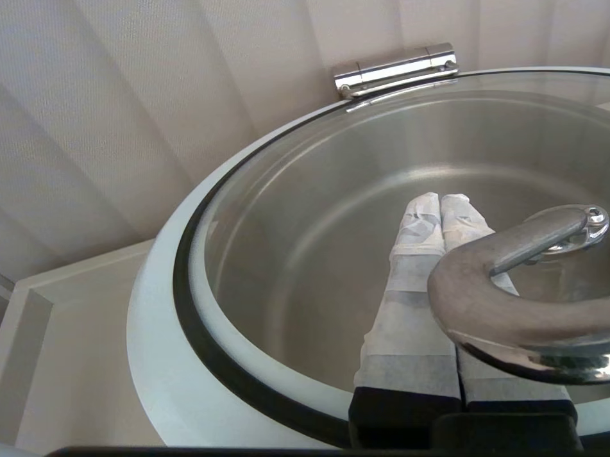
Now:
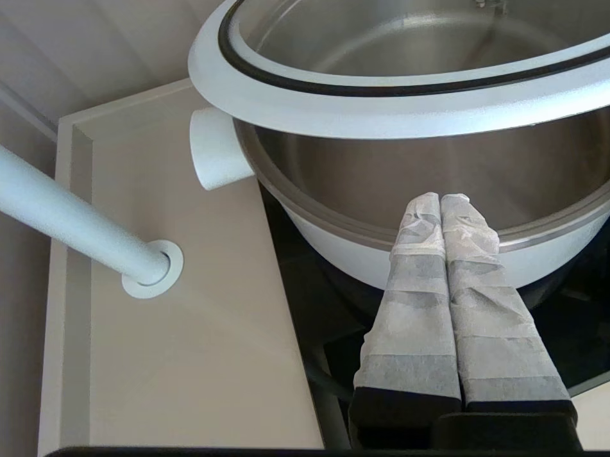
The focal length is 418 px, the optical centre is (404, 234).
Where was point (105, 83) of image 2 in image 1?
[78, 240]
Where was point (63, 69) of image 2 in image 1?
[31, 229]
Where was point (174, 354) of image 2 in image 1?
out of view
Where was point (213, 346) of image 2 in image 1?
out of view
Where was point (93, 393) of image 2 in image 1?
out of view
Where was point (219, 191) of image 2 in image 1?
hidden
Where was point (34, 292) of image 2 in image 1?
out of view
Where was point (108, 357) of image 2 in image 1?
out of view
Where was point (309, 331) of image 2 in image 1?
out of view
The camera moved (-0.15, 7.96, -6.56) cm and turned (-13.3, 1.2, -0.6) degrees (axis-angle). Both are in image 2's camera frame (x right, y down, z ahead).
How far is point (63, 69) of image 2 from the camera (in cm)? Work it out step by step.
Same point in image 1: (31, 229)
Lens distortion: too large to triangulate
Estimated depth ≈ 44.9 cm
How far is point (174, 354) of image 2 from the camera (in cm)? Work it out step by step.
Same point in image 1: out of view, so can't triangulate
Estimated depth ≈ 33.6 cm
